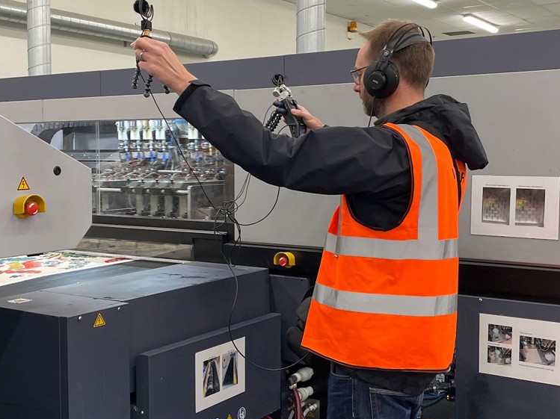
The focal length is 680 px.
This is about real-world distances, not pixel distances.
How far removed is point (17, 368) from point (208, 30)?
7.48 meters

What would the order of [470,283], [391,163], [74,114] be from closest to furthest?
1. [391,163]
2. [470,283]
3. [74,114]

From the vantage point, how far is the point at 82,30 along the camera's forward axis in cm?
668

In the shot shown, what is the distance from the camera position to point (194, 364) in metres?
1.91

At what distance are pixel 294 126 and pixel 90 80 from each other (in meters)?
2.04

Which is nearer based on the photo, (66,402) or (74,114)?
(66,402)

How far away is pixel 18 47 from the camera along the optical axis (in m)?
6.38

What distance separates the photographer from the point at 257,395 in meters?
2.18

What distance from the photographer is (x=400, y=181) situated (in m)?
1.51

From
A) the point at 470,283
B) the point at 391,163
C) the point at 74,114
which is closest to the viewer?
the point at 391,163

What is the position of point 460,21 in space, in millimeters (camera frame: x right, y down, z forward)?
(2787, -2915, 10674)

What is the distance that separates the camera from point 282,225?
7.90 ft

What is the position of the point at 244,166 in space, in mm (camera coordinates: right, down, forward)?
(-76, -94, 1480)

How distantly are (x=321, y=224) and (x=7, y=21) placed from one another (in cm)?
490

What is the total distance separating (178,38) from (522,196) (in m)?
6.22

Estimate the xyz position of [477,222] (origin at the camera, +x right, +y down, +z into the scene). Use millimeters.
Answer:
(596, 39, 2075)

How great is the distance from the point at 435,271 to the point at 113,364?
2.68 feet

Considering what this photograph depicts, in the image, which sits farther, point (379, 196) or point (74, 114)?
point (74, 114)

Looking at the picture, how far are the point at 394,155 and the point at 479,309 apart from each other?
0.77m

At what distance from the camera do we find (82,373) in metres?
1.60

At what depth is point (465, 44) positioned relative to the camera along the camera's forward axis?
228cm

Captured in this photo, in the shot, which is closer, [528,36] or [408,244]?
[408,244]

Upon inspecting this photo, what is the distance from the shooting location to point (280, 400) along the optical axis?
2.31 meters
